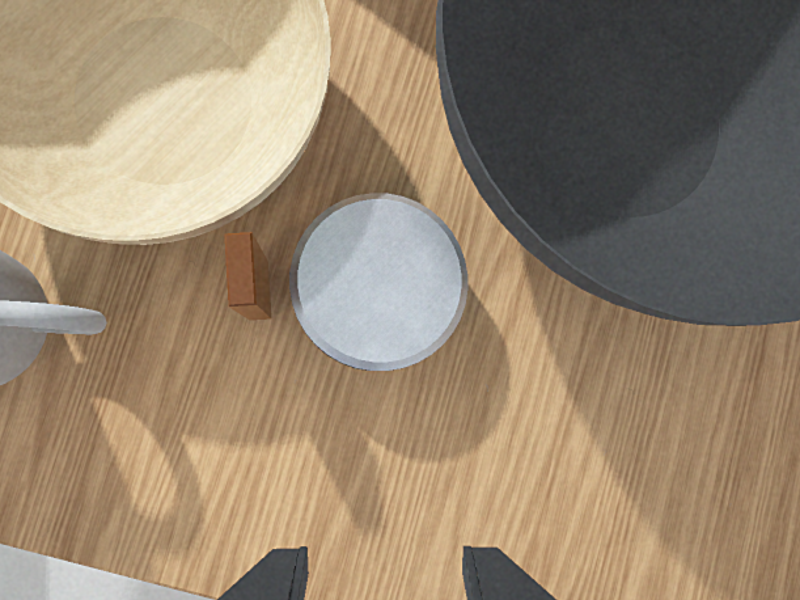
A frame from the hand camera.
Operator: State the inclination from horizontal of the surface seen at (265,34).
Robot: ~41°
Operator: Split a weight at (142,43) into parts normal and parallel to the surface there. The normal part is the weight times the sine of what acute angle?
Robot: ~90°
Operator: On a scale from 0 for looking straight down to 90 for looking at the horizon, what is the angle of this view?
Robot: ~9°
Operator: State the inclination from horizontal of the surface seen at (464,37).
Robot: ~53°
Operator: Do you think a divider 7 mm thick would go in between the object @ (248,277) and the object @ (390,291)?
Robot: Yep
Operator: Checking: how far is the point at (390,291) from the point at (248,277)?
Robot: ~72 mm
